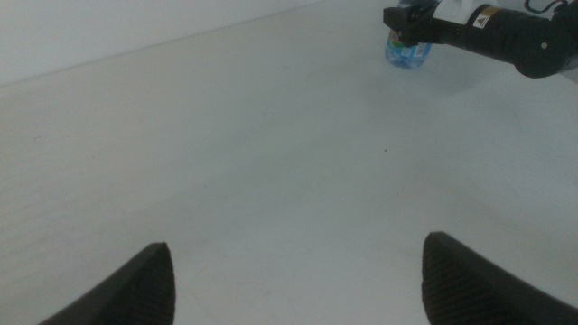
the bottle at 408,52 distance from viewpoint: 23 inches
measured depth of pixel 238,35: 28 inches
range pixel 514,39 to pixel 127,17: 19 inches
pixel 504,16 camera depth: 18 inches
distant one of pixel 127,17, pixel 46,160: Pixel 127,17
